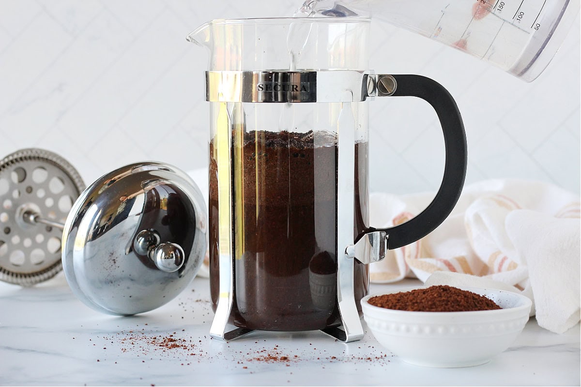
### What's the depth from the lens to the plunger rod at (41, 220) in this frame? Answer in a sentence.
The plunger rod at (41, 220) is at a depth of 81.9 centimeters.

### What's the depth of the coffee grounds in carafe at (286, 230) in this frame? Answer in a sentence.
The coffee grounds in carafe at (286, 230) is at a depth of 64.2 centimeters.

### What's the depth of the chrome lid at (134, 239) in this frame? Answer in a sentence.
The chrome lid at (134, 239) is at a depth of 69.0 centimeters.

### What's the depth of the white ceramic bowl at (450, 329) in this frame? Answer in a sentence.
The white ceramic bowl at (450, 329) is at a depth of 59.1 centimeters.

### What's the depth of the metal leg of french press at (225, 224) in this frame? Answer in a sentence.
The metal leg of french press at (225, 224) is at a depth of 65.5 centimeters.

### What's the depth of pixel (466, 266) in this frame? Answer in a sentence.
Pixel (466, 266) is at a depth of 79.9 centimeters.

